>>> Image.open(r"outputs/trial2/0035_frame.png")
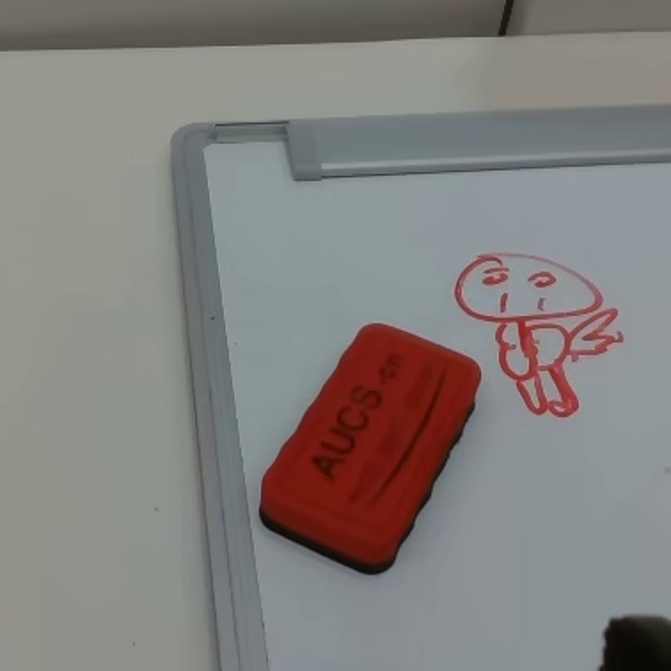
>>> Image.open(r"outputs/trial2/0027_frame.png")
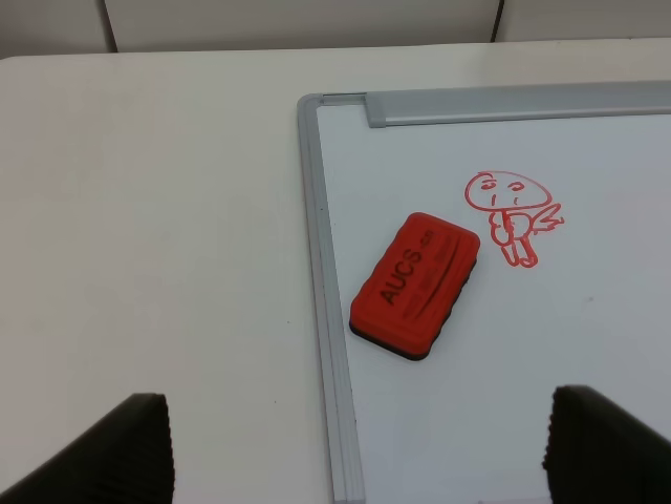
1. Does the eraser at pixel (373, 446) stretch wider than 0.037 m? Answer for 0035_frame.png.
yes
